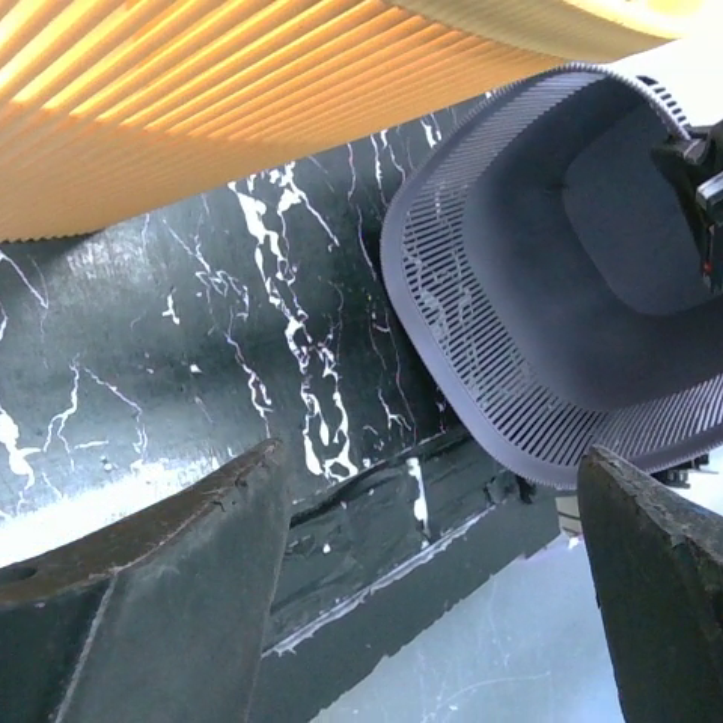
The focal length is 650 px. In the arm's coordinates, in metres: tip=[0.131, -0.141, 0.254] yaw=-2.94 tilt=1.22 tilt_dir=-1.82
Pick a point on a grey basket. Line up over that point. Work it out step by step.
Grey basket: pixel (585, 350)
Where the gripper would land: (38, 448)
Gap right in the picture ≈ 0.364 m
Gap up in the picture ≈ 0.083 m
Picture right, in the arm's axes = (cos(yaw), sin(yaw)) = (cos(-2.94), sin(-2.94)) = (-0.980, -0.200)
Picture up, in the arm's axes = (-sin(yaw), cos(yaw)) = (0.200, -0.980)
Move = gap right * picture right + gap up * picture up = 0.364 * (-0.980, -0.200) + 0.083 * (0.200, -0.980) = (-0.340, -0.154) m
Target = tip + move = (0.131, -0.141) + (-0.340, -0.154) = (-0.209, -0.295) m
Length of the move = sqrt((-0.340)^2 + (-0.154)^2) = 0.373 m
Lined up to begin with (within 0.02 m)? 0.373 >= 0.02, so no
